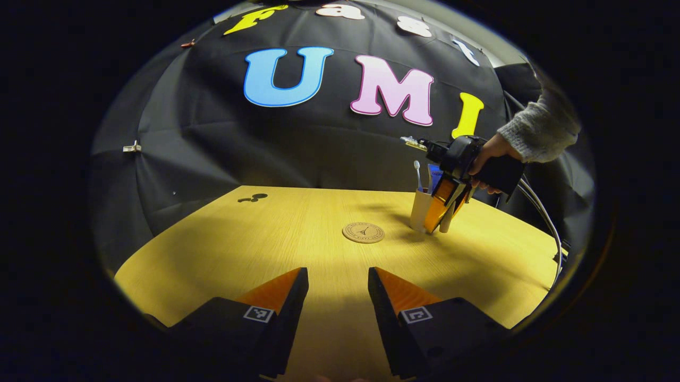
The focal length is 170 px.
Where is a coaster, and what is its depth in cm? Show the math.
Location: (363, 232)
Edges: (342, 233), (384, 233)
Span in the image = 384 - 342 = 42 px
True span ~ 9.6 cm
Distance = focal length * true span / span in the image = 170 * 9.6 / 42 = 38.9 cm
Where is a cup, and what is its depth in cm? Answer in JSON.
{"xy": [419, 209], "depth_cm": 38.0}
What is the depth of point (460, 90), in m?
0.490
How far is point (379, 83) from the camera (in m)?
0.478
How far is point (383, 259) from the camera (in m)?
0.280
